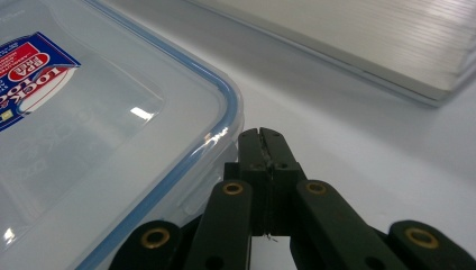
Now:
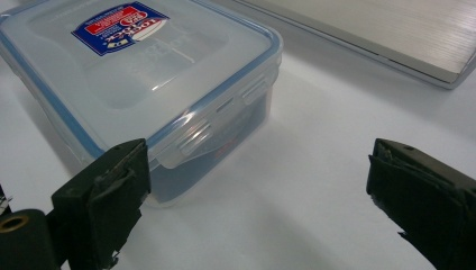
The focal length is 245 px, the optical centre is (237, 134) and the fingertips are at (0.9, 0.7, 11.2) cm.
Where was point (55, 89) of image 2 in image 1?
out of view
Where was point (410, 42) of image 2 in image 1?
[387, 46]
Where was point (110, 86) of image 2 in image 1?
out of view
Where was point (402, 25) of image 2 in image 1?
[377, 21]
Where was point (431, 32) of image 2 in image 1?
[412, 29]
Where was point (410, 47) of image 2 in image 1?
[388, 55]
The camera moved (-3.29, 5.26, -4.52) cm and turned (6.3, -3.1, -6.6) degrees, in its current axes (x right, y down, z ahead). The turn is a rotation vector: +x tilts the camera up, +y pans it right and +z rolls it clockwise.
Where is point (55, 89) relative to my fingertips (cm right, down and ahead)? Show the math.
Same point in image 1: out of view, so can't triangulate
Depth by eye ≈ 13.7 cm
Right of the camera = (x − centre x) × depth ÷ focal length = (55 − 237) × 13.7 ÷ 245 = -10.2 cm
Down from the camera = (y − centre y) × depth ÷ focal length = (89 − 134) × 13.7 ÷ 245 = -2.5 cm
Offset = (right, down, depth) − fingertips = (-10.2, -2.5, 13.7) − (0.9, 0.7, 11.2) = (-11.1, -3.2, 2.5) cm
If I closed now, would that point be between the fingertips? no
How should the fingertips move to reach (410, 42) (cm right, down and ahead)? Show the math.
Same point in image 1: (387, 46)
Lens distortion: small
Corrected for the turn = (387, 46) rotated by (-6.3, 3.1, 6.6) degrees = (409, 91)
Shift in y = 91 − 42 = 49 px
Pixels from centre = 91 − 134 = -43 px
Depth = (focal length × move down − pixels from centre × move ahead) ÷ shift = (245 × 5.26 − (-43) × (-4.52)) ÷ 49 = (1288.7 − 194.36) ÷ 49 = 1094.34 ÷ 49 = 22.3 cm
Right of the camera ≈ 15.9 cm
Down from the camera ≈ -8.5 cm
Offset = (right, down, depth) − fingertips = (15.9, -8.5, 22.3) − (0.9, 0.7, 11.2) = (15.0, -9.2, 11.1) cm
If I closed now, would that point be between the fingertips? no
